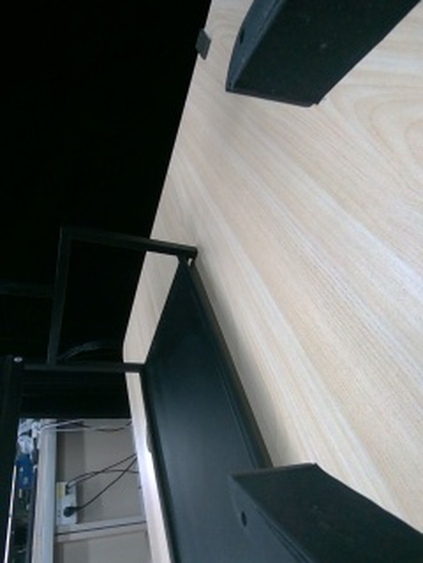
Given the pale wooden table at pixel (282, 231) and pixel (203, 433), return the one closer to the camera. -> the pale wooden table at pixel (282, 231)
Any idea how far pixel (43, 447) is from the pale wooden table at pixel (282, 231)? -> ~182.2 cm
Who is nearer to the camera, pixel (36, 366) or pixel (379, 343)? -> pixel (379, 343)
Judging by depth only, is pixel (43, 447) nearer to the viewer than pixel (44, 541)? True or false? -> false
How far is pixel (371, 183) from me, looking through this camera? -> ~18.4 cm
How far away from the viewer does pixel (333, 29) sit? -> ~7.8 cm
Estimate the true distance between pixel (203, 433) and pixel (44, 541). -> ~149.4 cm
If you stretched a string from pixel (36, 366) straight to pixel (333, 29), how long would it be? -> ~46.0 cm
